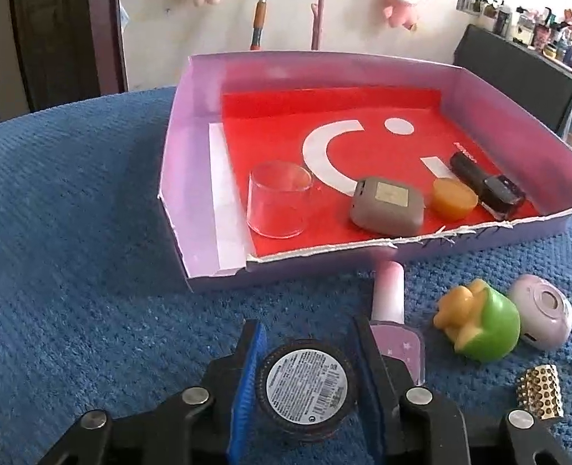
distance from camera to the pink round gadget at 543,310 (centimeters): 15.3
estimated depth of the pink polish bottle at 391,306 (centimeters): 16.5
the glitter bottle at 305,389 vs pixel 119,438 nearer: pixel 119,438
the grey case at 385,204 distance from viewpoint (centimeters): 21.2
